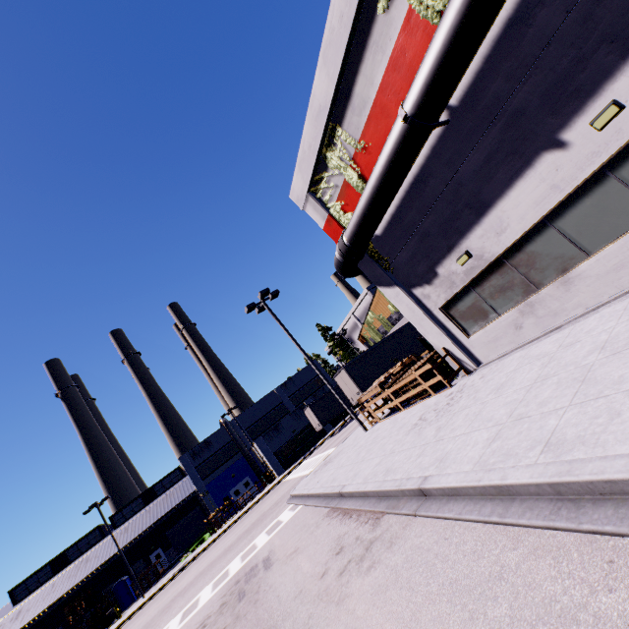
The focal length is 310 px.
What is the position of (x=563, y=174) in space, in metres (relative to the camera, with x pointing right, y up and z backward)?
(5.75, 3.23, -7.26)

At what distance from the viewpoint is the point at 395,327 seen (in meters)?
40.5

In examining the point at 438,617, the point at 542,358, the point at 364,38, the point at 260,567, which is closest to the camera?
the point at 438,617

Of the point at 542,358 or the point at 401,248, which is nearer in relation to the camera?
the point at 542,358

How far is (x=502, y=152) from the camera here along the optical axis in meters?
7.95

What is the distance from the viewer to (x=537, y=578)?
9.95 feet

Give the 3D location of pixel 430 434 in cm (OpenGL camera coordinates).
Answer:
(309, -319, -834)

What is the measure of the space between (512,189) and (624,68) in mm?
2734

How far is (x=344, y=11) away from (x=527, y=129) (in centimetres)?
621

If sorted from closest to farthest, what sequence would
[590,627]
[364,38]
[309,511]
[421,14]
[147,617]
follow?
[590,627], [421,14], [364,38], [309,511], [147,617]

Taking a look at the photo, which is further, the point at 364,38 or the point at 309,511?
the point at 309,511

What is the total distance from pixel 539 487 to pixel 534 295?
694 cm

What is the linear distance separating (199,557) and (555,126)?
118 ft

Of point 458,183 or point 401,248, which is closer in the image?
point 458,183

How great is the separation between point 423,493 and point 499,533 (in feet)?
7.36

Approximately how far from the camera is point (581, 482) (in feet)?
10.8

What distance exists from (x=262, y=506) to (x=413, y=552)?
24388 mm

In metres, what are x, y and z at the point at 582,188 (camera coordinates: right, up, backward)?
(6.15, 2.90, -7.22)

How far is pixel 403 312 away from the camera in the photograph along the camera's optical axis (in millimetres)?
13016

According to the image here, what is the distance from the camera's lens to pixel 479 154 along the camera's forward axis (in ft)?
27.5

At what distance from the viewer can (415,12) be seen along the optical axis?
7.94 metres

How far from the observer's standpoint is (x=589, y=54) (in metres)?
6.12

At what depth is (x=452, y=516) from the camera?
4.82m
